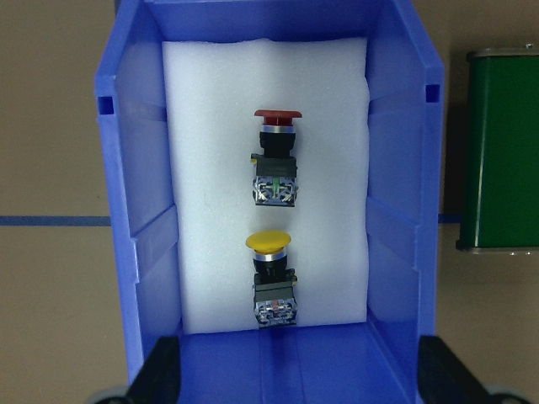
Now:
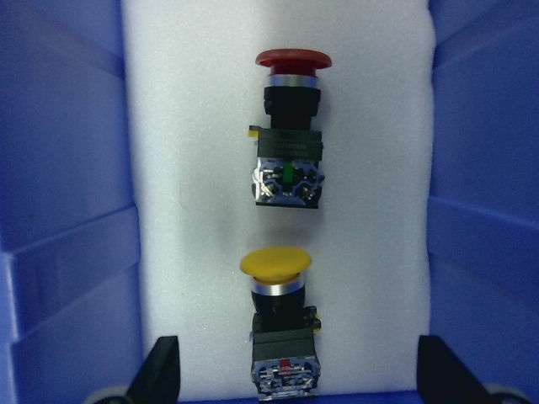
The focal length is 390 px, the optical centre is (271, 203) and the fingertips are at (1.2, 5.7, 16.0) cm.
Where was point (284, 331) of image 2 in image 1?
[274, 283]
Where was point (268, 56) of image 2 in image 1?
[261, 114]
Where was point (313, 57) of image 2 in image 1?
[290, 116]
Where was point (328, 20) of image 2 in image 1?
[300, 84]
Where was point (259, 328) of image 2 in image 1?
[259, 282]
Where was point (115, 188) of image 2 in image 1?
[165, 195]
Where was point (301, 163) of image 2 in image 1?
[284, 179]
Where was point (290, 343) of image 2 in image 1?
[278, 291]
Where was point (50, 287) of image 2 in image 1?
[148, 256]
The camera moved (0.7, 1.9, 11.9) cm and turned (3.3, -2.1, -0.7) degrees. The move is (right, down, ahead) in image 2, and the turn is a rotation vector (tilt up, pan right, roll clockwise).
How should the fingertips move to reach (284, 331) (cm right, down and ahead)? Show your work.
Same point in image 1: (274, 283)
Lens distortion: small
With the camera's turn undone = (274, 283) rotated by (-3.3, 2.1, 0.7) degrees = (287, 307)
Parallax in y = 307 - 331 = -24 px
Pixels from centre = 307 - 203 = 104 px
Depth = (focal length · move down - pixels from centre · move ahead) / parallax = (390 · 1.9 - 104 · 11.9) / (-24) = (741 - 1237.6) / (-24) = -496.6 / (-24) = 20.7 cm
Right of the camera = (x - centre x) · depth / focal length = (284 - 271) · 20.7 / 390 = 0.7 cm
Down from the camera = (y - centre y) · depth / focal length = (331 - 203) · 20.7 / 390 = 6.8 cm
From the fingertips = (right, down, depth) - fingertips = (0.7, 6.8, 20.7) - (1.2, 5.7, 16.0) = (-0.5, 1.1, 4.7) cm
If I closed now, would that point be between the fingertips? no
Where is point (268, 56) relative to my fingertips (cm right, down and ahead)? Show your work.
Same point in image 1: (261, 114)
Lens distortion: small
With the camera's turn undone = (261, 114) rotated by (-3.3, 2.1, 0.7) degrees = (276, 137)
Parallax in y = 137 - 56 = 81 px
Pixels from centre = 137 - 203 = -66 px
Depth = (focal length · move down - pixels from centre · move ahead) / parallax = (390 · 1.9 - (-66) · 11.9) / 81 = (741 - (-785.4)) / 81 = 1526.4 / 81 = 18.8 cm
Right of the camera = (x - centre x) · depth / focal length = (268 - 271) · 18.8 / 390 = -0.1 cm
Down from the camera = (y - centre y) · depth / focal length = (56 - 203) · 18.8 / 390 = -7.1 cm
From the fingertips = (right, down, depth) - fingertips = (-0.1, -7.1, 18.8) - (1.2, 5.7, 16.0) = (-1.3, -12.8, 2.8) cm
If I closed now, would that point be between the fingertips? no
